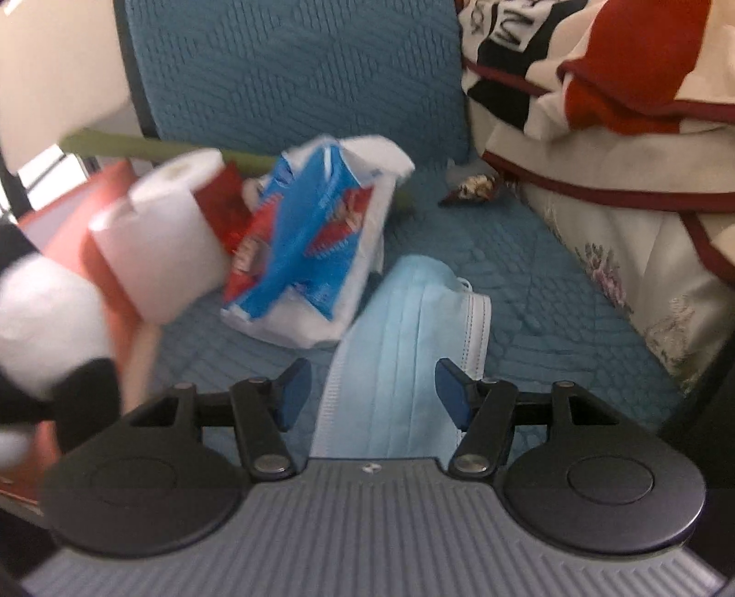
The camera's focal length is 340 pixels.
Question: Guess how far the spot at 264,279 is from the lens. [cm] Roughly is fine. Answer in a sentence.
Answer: Measured from the camera, the spot at 264,279 is 21 cm away.

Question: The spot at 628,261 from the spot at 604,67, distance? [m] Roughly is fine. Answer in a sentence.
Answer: From the spot at 628,261 to the spot at 604,67 it is 0.14 m.

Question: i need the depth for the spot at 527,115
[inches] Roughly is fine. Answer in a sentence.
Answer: From the lens, the spot at 527,115 is about 10 in away.

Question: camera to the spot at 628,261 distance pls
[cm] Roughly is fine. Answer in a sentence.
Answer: From the lens, the spot at 628,261 is about 20 cm away.

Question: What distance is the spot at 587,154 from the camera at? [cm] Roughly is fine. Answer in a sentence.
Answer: The estimated depth of the spot at 587,154 from the camera is 21 cm.

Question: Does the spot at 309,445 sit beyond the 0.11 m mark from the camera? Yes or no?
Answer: yes

